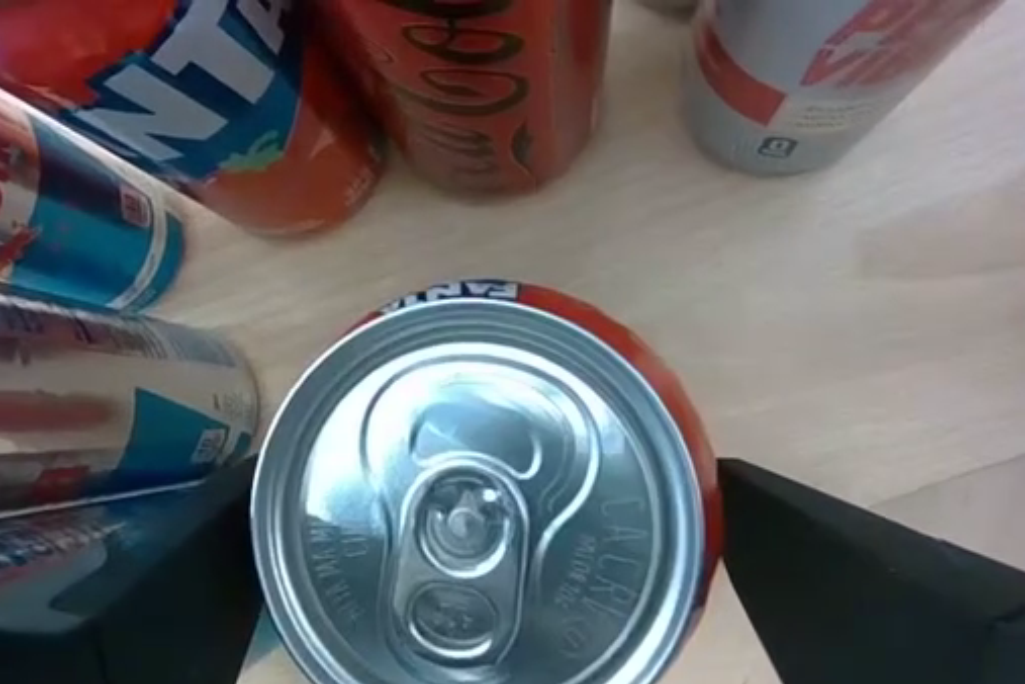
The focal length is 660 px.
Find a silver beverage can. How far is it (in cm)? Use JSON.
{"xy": [488, 496], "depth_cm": 8.0}
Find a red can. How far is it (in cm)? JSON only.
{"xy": [480, 69], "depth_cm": 12.6}
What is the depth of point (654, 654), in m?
0.076
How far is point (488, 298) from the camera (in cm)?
7.9
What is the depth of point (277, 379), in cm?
21.5
